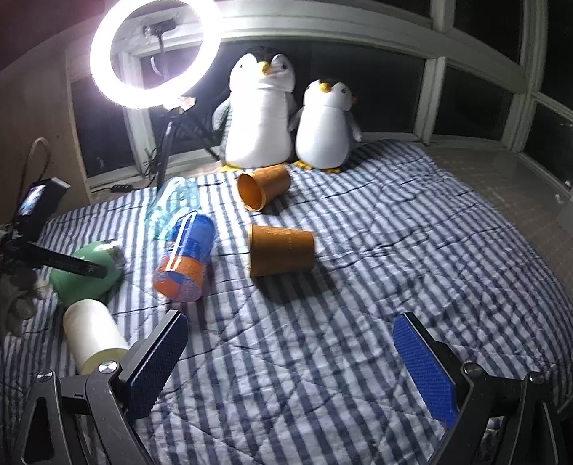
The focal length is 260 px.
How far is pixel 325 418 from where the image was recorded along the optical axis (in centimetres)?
20.8

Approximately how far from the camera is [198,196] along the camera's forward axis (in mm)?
439

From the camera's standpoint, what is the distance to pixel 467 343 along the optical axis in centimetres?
25.3

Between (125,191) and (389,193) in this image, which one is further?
(125,191)

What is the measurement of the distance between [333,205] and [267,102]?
272 mm

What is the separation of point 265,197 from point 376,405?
348 millimetres

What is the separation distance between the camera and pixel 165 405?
211 mm

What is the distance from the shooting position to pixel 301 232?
33.8cm

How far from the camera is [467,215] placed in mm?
395

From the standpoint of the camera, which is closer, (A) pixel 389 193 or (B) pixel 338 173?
(A) pixel 389 193

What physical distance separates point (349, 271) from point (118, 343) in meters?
0.308

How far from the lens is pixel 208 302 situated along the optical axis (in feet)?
1.048

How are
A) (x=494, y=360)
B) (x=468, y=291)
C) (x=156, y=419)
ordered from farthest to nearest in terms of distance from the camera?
1. (x=468, y=291)
2. (x=494, y=360)
3. (x=156, y=419)

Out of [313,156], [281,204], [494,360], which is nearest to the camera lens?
[494,360]

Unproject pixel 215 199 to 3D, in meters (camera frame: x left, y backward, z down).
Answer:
(0.138, -0.495, -0.064)

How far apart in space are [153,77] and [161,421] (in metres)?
0.670

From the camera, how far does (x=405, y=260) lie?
0.369 metres

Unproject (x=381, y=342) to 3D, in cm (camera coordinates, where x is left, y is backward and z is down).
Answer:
(-11.1, -27.2, 12.8)

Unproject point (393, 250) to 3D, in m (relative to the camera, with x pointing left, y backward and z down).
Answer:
(-0.170, -0.387, 0.028)

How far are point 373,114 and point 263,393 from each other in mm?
803

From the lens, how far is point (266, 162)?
1.931 ft

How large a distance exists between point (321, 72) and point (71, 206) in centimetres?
73.3

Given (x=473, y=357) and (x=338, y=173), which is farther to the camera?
(x=338, y=173)
